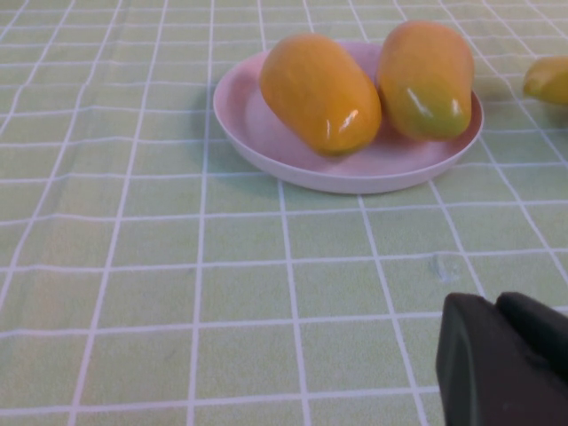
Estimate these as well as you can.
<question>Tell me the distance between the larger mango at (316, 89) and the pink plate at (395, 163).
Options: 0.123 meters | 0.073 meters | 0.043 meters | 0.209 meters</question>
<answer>0.073 meters</answer>
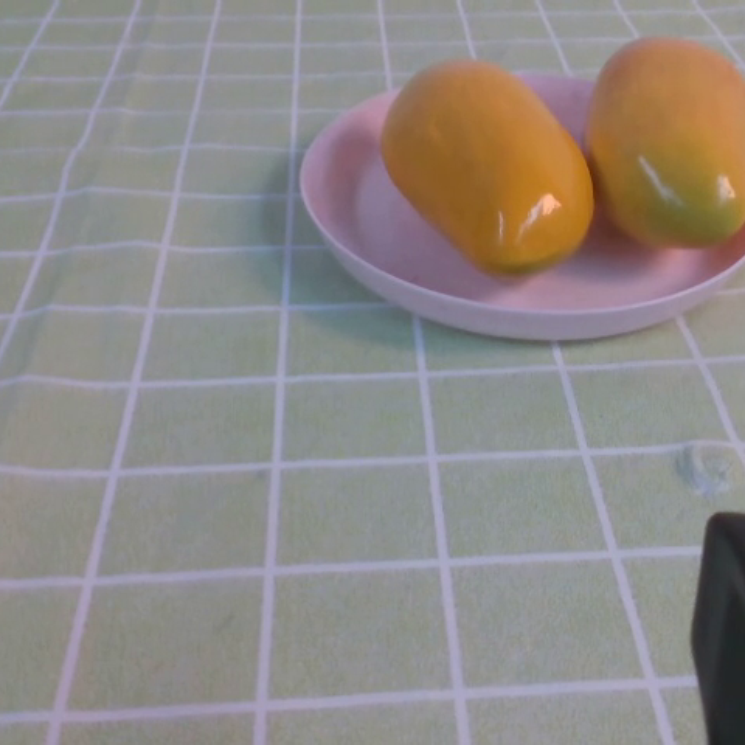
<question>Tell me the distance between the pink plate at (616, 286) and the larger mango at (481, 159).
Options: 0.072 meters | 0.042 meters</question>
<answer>0.072 meters</answer>
